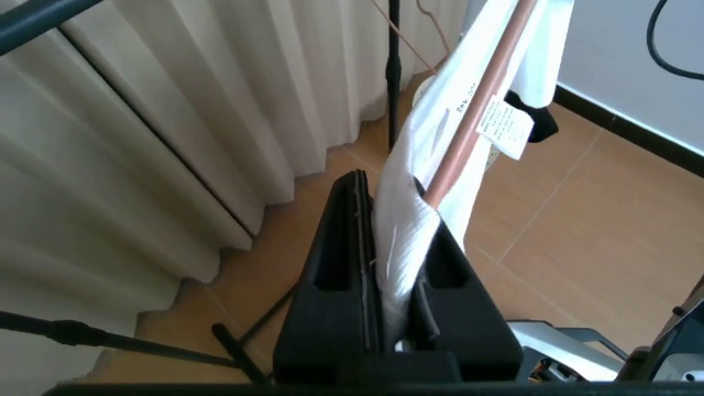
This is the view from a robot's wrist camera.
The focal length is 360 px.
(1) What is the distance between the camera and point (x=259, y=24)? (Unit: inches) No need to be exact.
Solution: About 35 in from the camera.
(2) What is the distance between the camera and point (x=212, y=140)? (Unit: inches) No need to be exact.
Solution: About 40 in from the camera.
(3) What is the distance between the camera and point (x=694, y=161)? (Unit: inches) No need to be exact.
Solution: About 53 in from the camera.
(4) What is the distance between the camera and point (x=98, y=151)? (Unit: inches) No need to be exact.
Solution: About 31 in from the camera.
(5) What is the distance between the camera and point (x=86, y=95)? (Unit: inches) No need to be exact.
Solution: About 27 in from the camera.
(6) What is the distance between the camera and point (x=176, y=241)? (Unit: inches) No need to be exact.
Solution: About 45 in from the camera.
